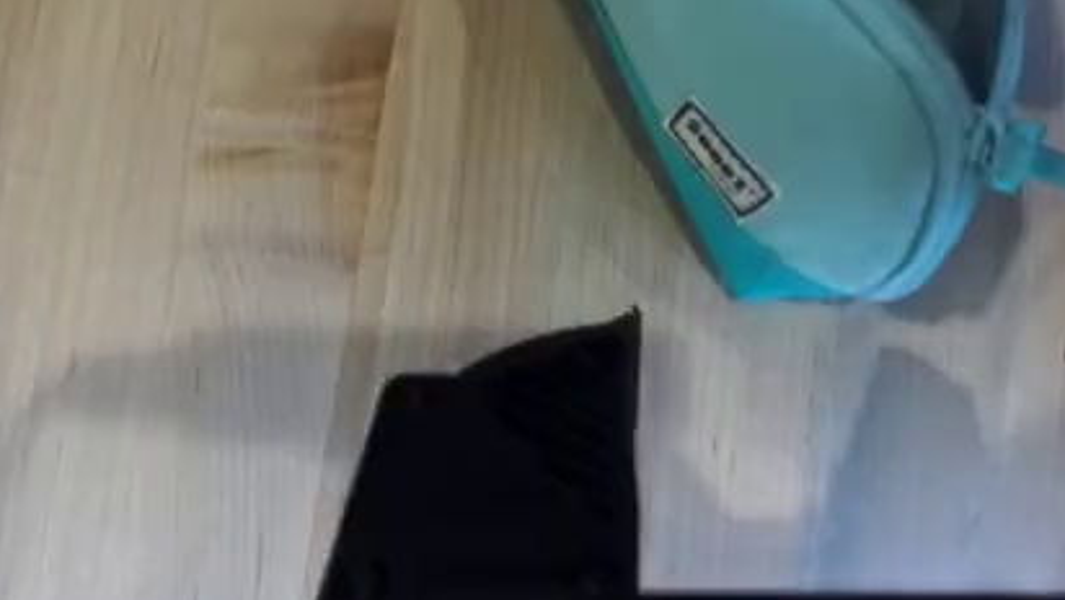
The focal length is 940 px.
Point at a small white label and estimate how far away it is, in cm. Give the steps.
Position in the image: (738, 179)
Edge pixels: (675, 114), (761, 208)
Span in pixels = sqrt((761 - 675)^2 + (208 - 114)^2) = 127 px
Actual span ≈ 3.4 cm
Depth = focal length * actual span / span in pixels = 940 * 3.4 / 127 = 25.2 cm
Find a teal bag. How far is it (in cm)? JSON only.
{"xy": [812, 37], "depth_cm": 21.9}
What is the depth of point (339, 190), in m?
0.266
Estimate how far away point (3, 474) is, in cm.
24.0
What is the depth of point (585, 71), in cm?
28.5
